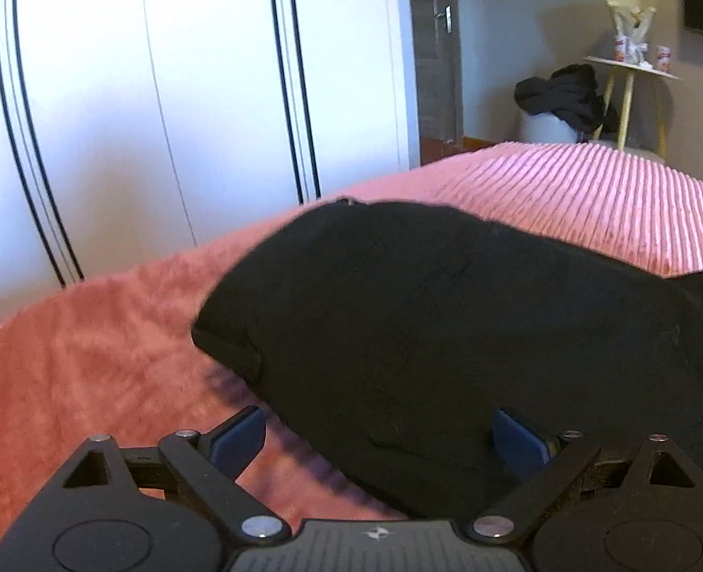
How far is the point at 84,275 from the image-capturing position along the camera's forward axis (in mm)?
1130

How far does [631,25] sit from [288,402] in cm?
196.9

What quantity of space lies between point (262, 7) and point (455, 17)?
182.5 centimetres

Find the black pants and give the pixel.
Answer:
(458, 331)

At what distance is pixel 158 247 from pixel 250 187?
14.94 inches

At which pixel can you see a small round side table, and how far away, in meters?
(632,68), 1.130 meters

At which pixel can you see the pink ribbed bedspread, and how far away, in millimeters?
(611,199), 405 millimeters

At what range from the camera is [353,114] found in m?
1.309

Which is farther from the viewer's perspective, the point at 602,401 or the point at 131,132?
the point at 131,132

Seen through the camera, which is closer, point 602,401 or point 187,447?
point 187,447

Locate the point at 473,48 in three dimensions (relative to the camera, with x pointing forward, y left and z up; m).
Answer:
(2.210, -0.785, 1.636)

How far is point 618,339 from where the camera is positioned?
178mm

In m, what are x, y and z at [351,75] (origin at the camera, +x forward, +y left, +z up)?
(1.236, 0.014, 0.742)

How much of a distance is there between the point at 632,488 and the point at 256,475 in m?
0.157

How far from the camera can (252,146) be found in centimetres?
121.6

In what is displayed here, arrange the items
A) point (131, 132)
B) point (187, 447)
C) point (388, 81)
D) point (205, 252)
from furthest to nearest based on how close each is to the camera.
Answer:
point (388, 81) → point (131, 132) → point (205, 252) → point (187, 447)

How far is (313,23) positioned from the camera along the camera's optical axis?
1.099 meters

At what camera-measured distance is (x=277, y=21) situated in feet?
3.435

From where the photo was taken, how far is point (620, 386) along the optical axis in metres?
0.157

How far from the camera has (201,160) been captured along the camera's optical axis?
116.2 cm
